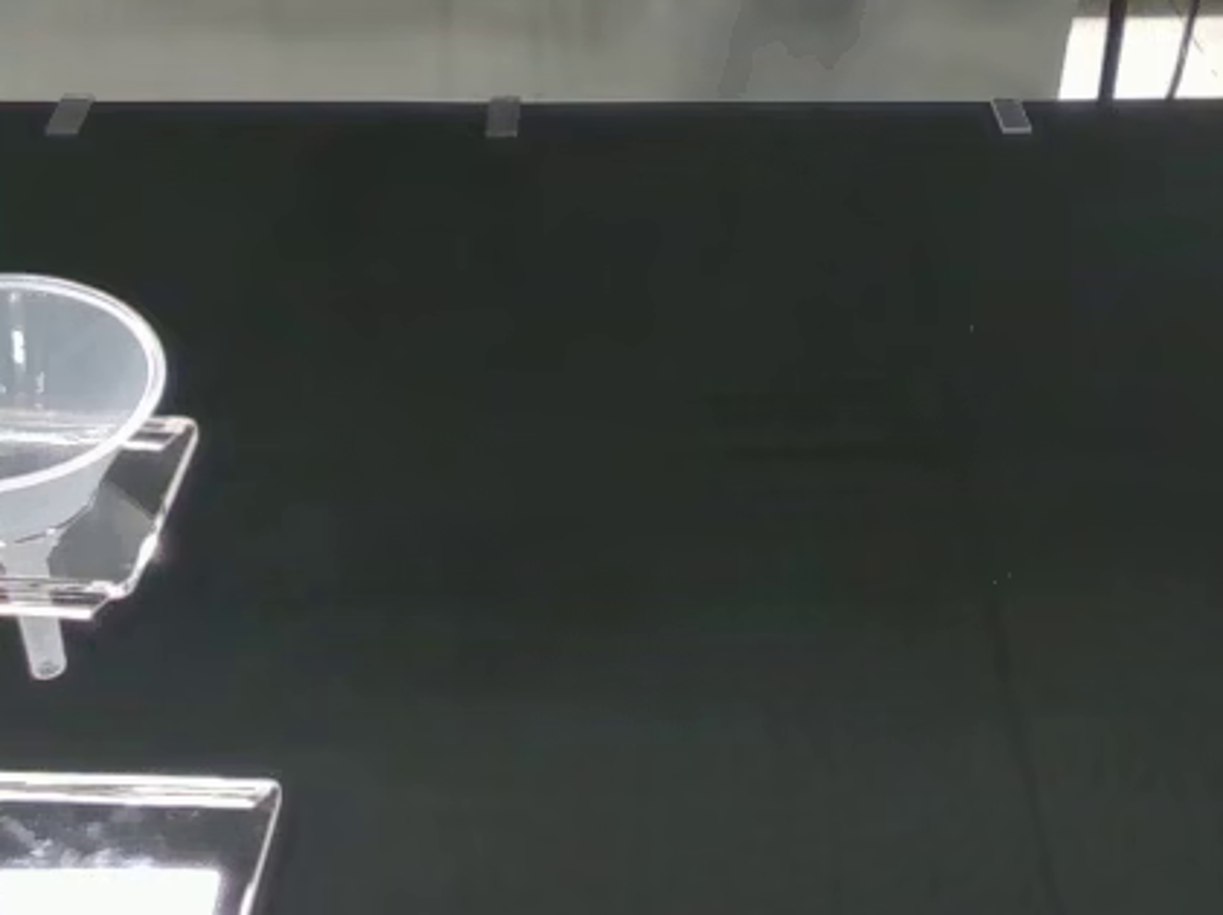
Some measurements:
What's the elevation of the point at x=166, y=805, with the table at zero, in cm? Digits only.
0.0
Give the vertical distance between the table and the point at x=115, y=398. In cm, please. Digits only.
19.7
